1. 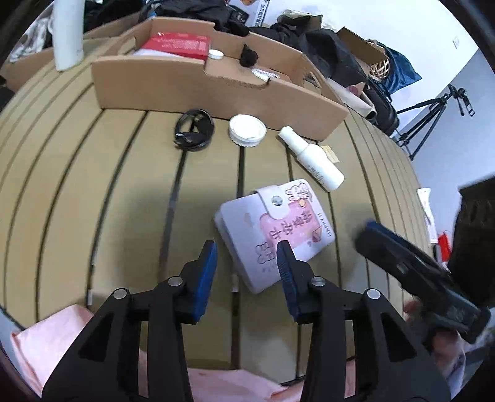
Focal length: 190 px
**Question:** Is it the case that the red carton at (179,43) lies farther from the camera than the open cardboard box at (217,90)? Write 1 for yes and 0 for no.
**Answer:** 1

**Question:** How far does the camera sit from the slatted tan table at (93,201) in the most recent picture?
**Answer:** 0.122 metres

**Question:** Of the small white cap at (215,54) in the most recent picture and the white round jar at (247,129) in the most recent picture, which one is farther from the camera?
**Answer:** the small white cap

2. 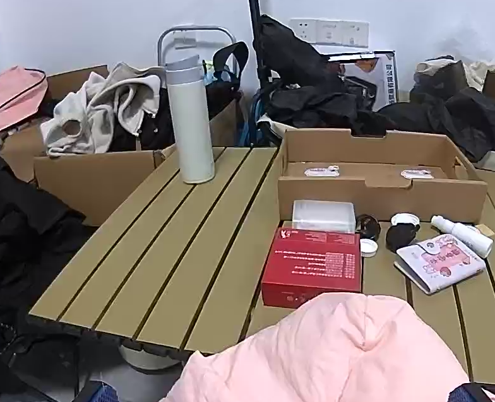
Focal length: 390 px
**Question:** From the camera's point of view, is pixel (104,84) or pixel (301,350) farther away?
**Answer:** pixel (104,84)

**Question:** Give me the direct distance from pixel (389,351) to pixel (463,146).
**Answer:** 0.606 metres

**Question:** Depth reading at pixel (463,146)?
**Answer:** 0.695 metres

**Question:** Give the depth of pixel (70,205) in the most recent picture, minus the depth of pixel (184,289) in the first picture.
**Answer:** 0.870 metres

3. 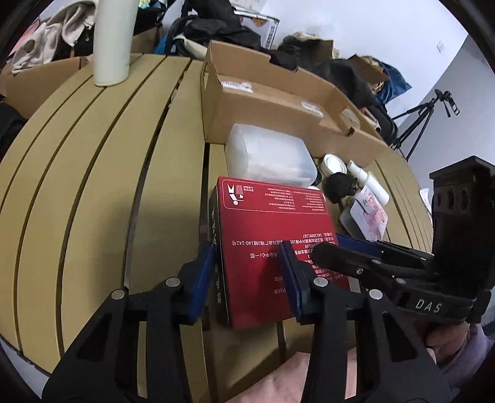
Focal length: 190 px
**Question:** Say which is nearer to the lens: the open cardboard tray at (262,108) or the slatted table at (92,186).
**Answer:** the slatted table

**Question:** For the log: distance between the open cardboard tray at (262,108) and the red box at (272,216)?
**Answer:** 0.107 metres

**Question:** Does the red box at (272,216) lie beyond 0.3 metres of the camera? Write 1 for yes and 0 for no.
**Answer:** 0

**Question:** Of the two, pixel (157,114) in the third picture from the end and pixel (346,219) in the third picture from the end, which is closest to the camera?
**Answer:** pixel (157,114) in the third picture from the end

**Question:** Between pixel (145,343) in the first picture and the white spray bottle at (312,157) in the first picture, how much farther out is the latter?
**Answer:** 0.114 metres

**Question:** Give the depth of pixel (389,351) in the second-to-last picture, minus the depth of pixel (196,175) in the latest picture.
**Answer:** 0.067 metres

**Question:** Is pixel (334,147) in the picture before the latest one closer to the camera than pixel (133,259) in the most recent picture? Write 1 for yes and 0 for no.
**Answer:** 0

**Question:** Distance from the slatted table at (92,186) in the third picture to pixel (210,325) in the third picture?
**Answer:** 0.147 metres

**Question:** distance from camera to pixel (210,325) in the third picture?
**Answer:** 0.111 metres

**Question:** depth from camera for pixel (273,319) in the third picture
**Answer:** 0.097 metres

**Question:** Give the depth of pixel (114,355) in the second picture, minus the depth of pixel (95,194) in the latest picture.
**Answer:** 0.854 metres

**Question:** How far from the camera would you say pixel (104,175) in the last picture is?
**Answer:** 0.136 metres

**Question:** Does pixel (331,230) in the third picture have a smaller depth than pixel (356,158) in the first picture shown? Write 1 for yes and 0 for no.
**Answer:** 1

